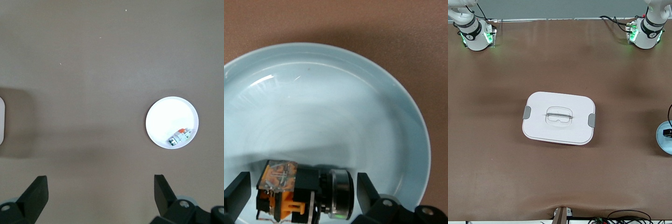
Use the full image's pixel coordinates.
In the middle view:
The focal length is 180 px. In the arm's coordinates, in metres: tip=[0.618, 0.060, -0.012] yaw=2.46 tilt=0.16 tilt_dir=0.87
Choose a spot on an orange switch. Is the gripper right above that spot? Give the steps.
Orange switch: at (299, 189)
Spot straight below the gripper: (303, 182)
Gap right in the image: about 0.001 m
Gap up in the image: about 0.023 m, after correcting for the viewing angle (in raw pixels, the point is below the landing spot)
Image right, in the arm's axes = (cos(yaw), sin(yaw)) = (cos(2.46), sin(2.46)) = (-0.777, 0.630)
Image up, in the arm's axes = (-sin(yaw), cos(yaw)) = (-0.630, -0.777)
Move = gap right * image right + gap up * image up = 0.001 * (-0.777, 0.630) + 0.023 * (-0.630, -0.777) = (-0.015, -0.017) m
Goal = tip + move = (0.618, 0.060) + (-0.015, -0.017) = (0.603, 0.043) m
Distance to move = sqrt((-0.015)^2 + (-0.017)^2) = 0.023 m
Lined up (within 0.02 m)? 0.023 >= 0.02, so no
